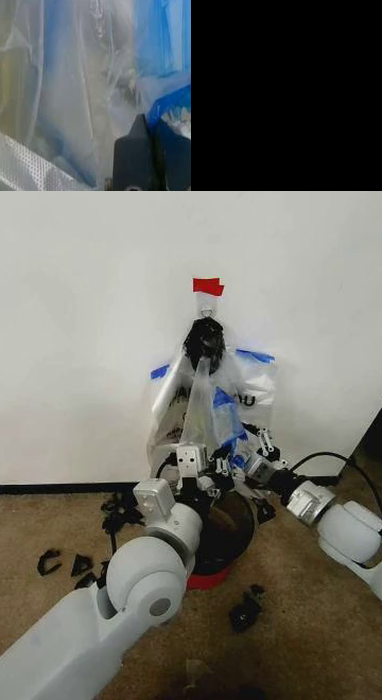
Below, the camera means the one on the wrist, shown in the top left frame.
For this photo, is the spot at pixel (172, 167) or the spot at pixel (189, 49) closer to the camera? Format: JSON

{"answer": "spot at pixel (172, 167)"}

For this photo, is the spot at pixel (126, 185) or the spot at pixel (186, 62) closer to the camera? Format: JSON

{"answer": "spot at pixel (126, 185)"}

For this photo, is the spot at pixel (145, 100) or the spot at pixel (142, 180) closer to the camera? Format: JSON

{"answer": "spot at pixel (142, 180)"}

Please tell me the depth of the spot at pixel (165, 102) as seen from the camera. (Unit: millimeters) Format: JSON

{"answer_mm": 131}

How far do you reckon the spot at pixel (142, 180) is from the spot at pixel (186, 62)? (Unit: millimeters) Format: JSON

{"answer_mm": 53}

